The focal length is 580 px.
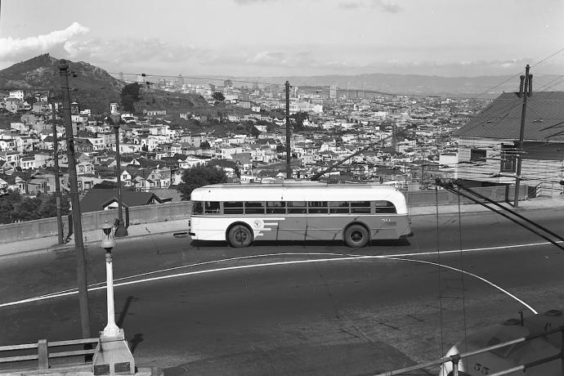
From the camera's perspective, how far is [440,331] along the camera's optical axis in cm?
1297

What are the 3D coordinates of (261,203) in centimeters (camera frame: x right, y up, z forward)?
(-76, -55, 2127)

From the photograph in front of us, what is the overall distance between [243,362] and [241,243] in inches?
402

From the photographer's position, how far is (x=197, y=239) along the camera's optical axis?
2167 cm

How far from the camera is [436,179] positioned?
9.80 metres

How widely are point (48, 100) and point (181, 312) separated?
12154 millimetres

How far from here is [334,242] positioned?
22.3m

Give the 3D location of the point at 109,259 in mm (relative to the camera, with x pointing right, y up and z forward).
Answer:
(-3211, -1335, 10867)

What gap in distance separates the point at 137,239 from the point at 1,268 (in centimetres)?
542

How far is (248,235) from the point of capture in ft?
70.3

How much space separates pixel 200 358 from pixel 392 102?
6328 cm

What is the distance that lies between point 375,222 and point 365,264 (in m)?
2.67

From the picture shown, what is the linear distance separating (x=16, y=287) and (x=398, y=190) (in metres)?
13.1

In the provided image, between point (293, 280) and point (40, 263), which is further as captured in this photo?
point (40, 263)

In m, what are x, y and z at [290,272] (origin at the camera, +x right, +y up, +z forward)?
(0.27, -2.62, 18.00)

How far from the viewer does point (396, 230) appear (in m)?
21.1

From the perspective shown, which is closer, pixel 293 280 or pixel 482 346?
pixel 482 346

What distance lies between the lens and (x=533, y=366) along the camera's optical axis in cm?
752

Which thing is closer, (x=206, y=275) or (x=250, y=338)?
(x=250, y=338)

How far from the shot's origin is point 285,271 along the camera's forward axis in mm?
18078

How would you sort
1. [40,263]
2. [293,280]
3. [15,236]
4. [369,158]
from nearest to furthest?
[293,280] < [40,263] < [15,236] < [369,158]

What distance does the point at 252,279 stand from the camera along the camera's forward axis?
17.2 m

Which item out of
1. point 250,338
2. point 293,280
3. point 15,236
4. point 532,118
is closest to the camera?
point 250,338
